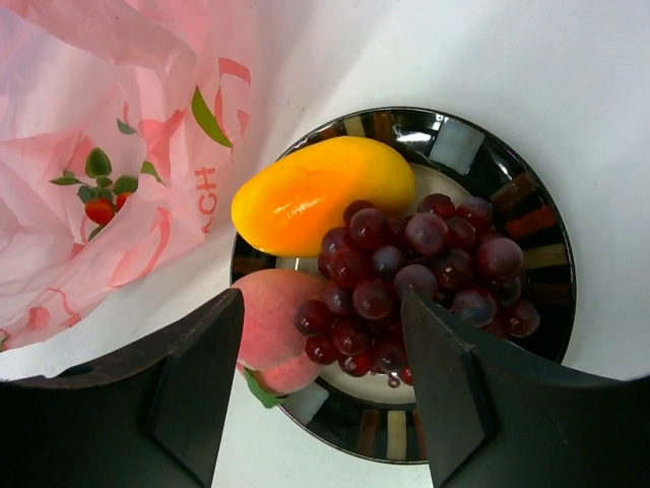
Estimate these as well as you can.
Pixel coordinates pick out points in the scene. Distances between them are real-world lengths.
how far is it the point at [290, 332] to the point at [413, 415]
A rough figure will do. Answer: 0.10 meters
What is the true 3D distance from the point at [90, 373] to the point at [336, 440]? A rough figure will do. Answer: 0.22 meters
Depth check: which is nearer the camera, the point at [336, 440] or the point at [290, 332]? Answer: the point at [290, 332]
What's nearer the camera in this picture, the point at [413, 415] or the point at [191, 234]? Answer: the point at [413, 415]
how far the point at [191, 234] from the point at [139, 269]
A rough figure will do. Answer: 0.05 meters
How far does the point at [247, 149] lie from the point of view of this shot? A rough figure will do. Answer: 0.33 meters
Check which of the point at [139, 269] and the point at [90, 373] is farther from the camera. Answer: the point at [139, 269]
